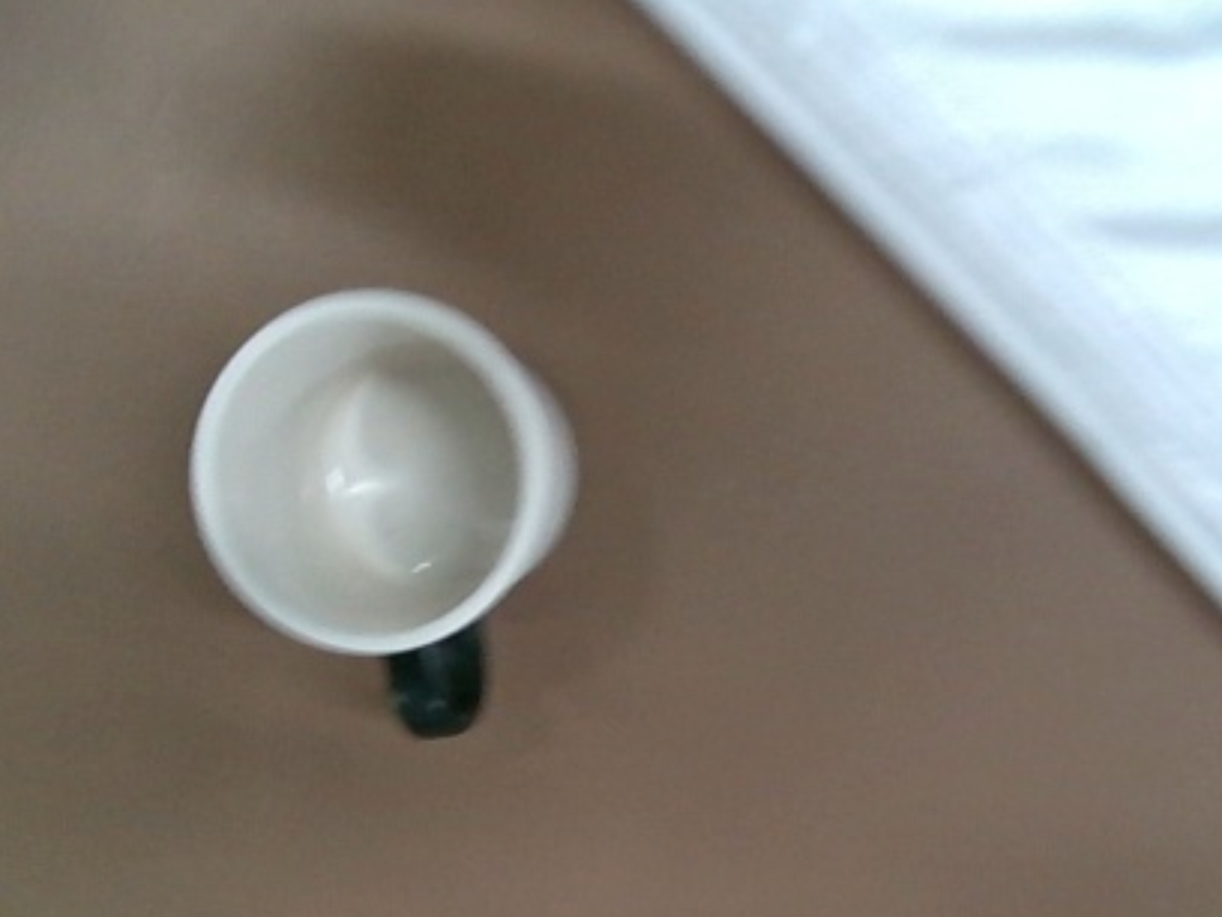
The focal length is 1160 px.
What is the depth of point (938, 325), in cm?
37.6
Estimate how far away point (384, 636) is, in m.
0.313
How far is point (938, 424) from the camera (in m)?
0.378
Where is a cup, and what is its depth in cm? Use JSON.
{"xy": [381, 459], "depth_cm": 37.4}
